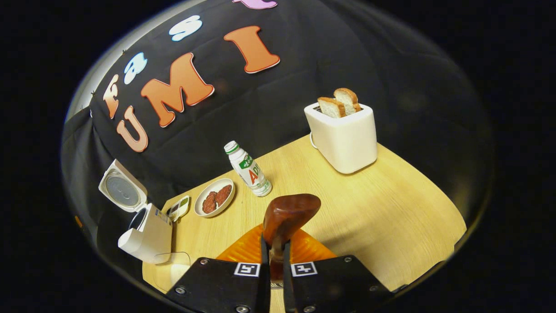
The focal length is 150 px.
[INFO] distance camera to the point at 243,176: 13.3 in.
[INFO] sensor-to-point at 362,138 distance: 10.0 in.
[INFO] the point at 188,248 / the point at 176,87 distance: 27.6 in.
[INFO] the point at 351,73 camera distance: 20.1 in.
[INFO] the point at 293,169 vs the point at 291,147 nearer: The point at 293,169.
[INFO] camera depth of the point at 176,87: 18.0 in.
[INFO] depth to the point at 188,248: 11.7 in.
